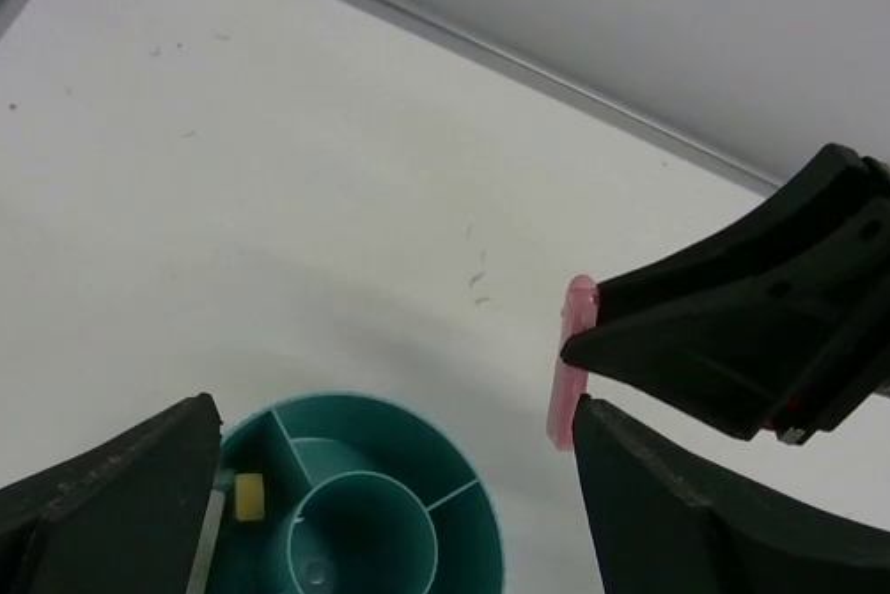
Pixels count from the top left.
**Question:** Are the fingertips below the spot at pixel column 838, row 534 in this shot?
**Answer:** no

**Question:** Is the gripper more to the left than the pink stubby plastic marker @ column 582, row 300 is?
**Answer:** yes

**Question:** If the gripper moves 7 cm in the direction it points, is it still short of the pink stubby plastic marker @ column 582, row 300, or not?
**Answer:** yes

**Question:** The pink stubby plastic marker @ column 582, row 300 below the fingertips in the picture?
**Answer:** no

